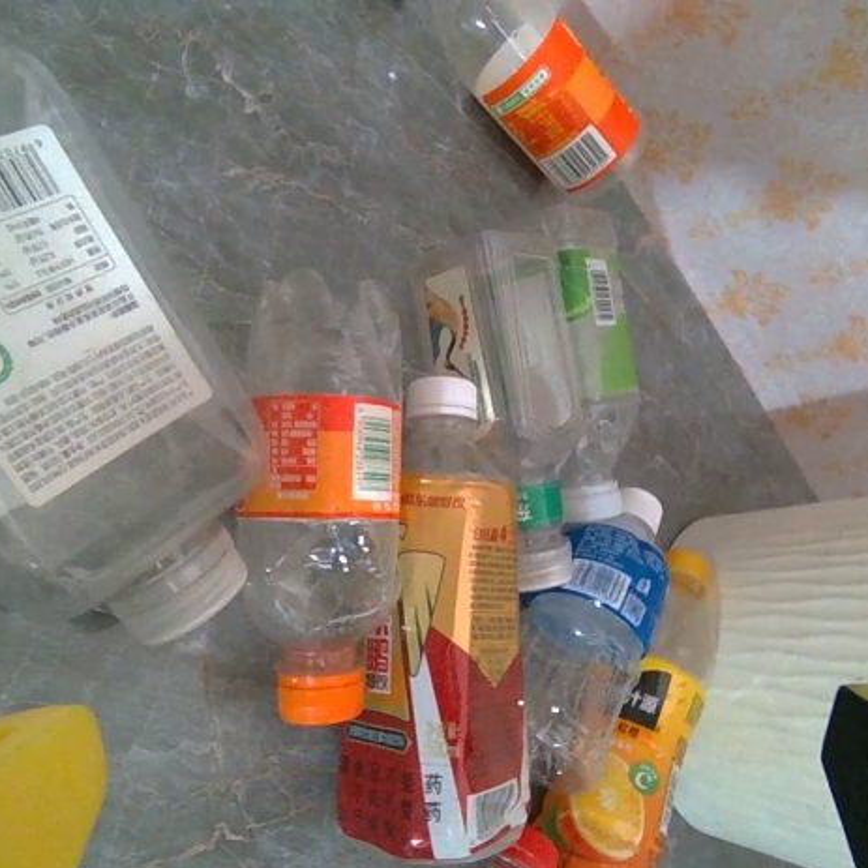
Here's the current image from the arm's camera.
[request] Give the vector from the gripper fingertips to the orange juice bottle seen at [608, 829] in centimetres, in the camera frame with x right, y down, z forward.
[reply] 7.1, 14.0, 24.5
